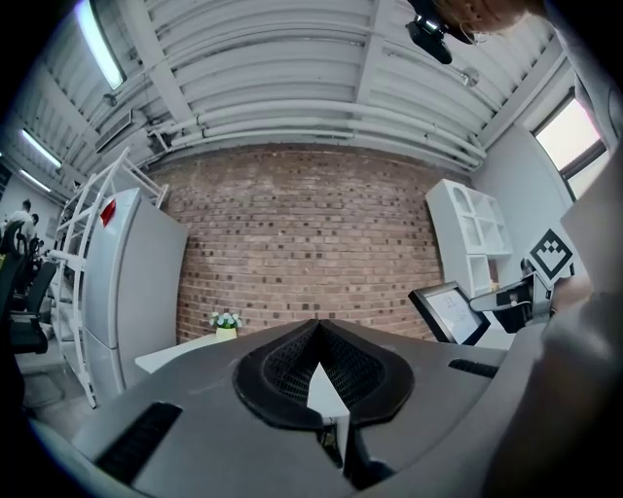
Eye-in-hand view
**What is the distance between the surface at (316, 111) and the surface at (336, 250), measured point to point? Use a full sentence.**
Measured point to point, the surface at (316, 111) and the surface at (336, 250) are 1291 millimeters apart.

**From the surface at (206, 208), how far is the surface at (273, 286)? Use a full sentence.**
The surface at (206, 208) and the surface at (273, 286) are 900 millimeters apart.

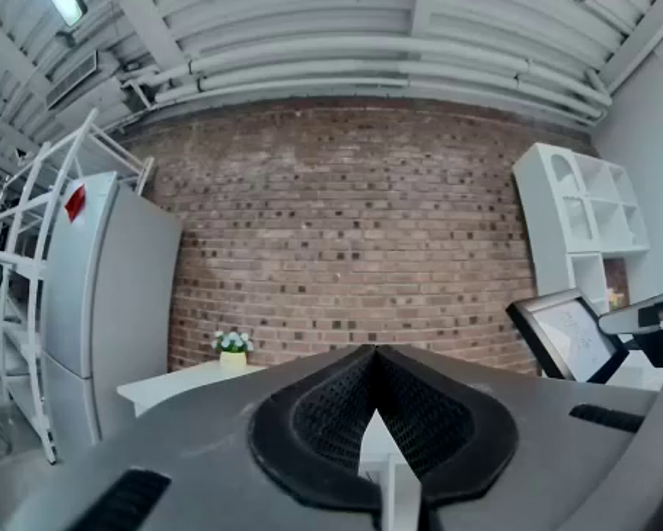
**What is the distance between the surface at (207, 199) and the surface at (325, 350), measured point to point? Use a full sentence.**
Measured point to point, the surface at (207, 199) and the surface at (325, 350) are 1154 millimeters apart.

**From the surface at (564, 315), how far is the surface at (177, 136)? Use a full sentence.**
The surface at (564, 315) and the surface at (177, 136) are 2284 millimeters apart.

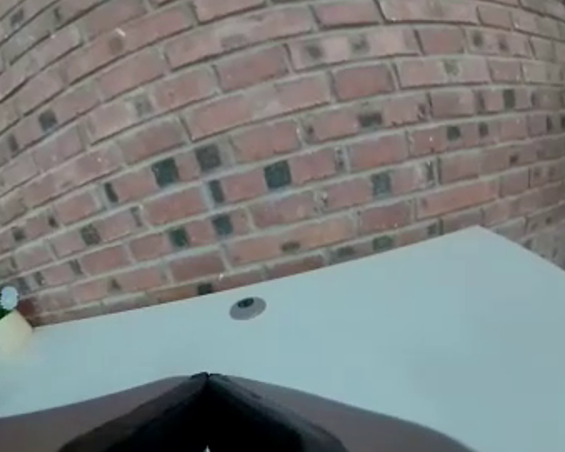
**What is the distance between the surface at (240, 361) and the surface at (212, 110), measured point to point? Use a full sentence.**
Measured point to point, the surface at (240, 361) and the surface at (212, 110) are 365 millimeters apart.

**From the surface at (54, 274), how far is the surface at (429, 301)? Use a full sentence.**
The surface at (54, 274) and the surface at (429, 301) are 685 millimeters apart.

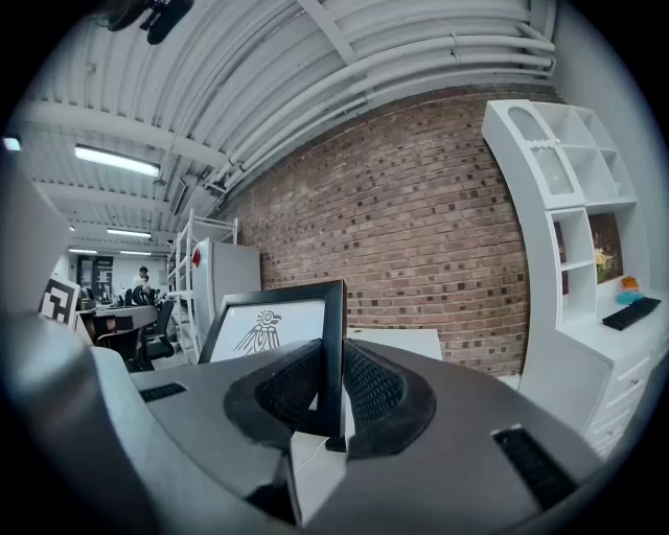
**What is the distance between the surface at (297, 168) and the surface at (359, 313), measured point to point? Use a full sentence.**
Measured point to point, the surface at (297, 168) and the surface at (359, 313) are 1468 millimeters apart.

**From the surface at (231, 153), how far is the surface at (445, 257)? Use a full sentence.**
The surface at (231, 153) and the surface at (445, 257) are 2595 millimeters apart.

